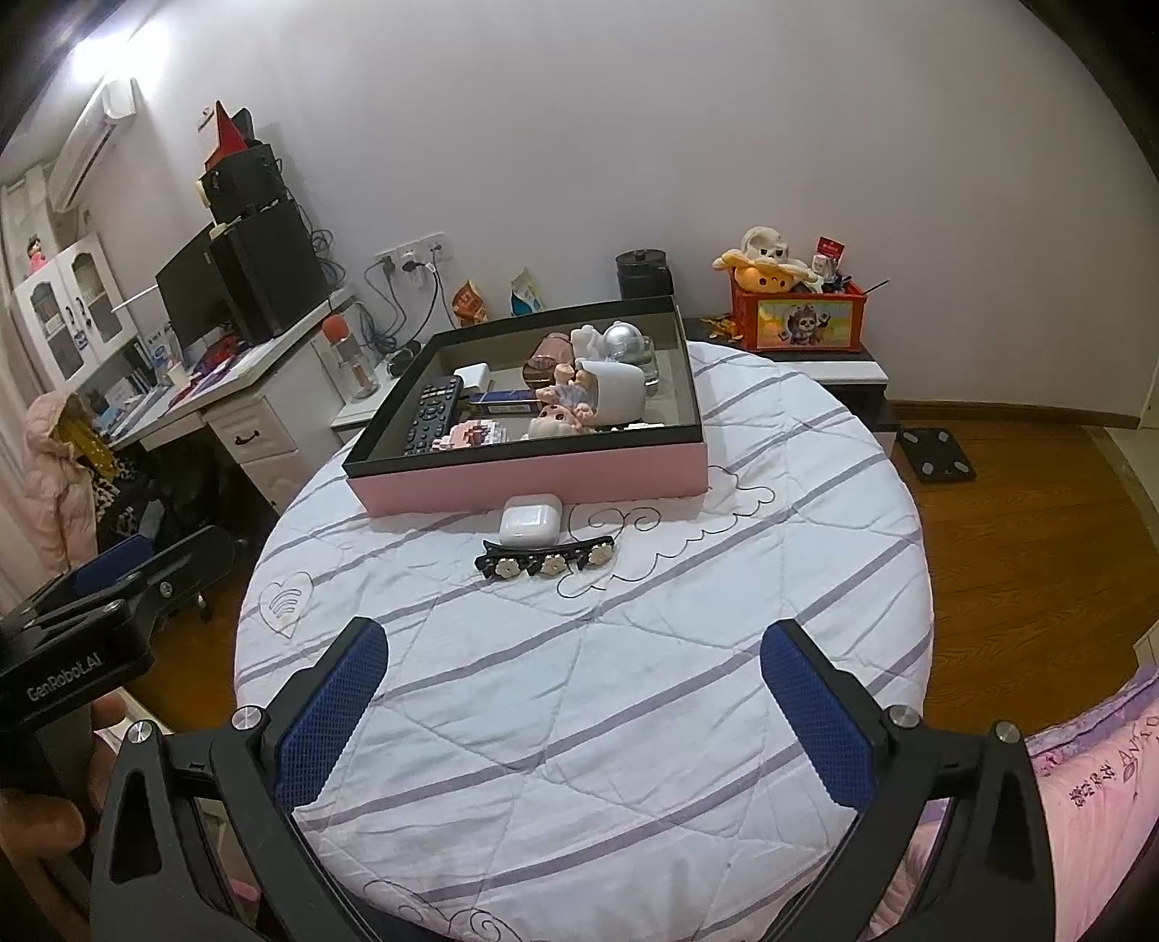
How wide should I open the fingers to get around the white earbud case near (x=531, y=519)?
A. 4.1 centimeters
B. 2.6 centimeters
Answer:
A
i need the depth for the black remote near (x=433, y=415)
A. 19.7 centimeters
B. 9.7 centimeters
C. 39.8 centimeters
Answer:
C
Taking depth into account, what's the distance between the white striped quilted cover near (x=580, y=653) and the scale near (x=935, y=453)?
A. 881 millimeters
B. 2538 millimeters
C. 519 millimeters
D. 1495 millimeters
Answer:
D
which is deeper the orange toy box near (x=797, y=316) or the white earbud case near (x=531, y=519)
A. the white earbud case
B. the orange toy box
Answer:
B
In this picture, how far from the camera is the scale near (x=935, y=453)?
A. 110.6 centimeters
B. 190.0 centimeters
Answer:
A
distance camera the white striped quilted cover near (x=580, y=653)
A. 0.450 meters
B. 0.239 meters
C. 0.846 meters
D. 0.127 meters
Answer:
B
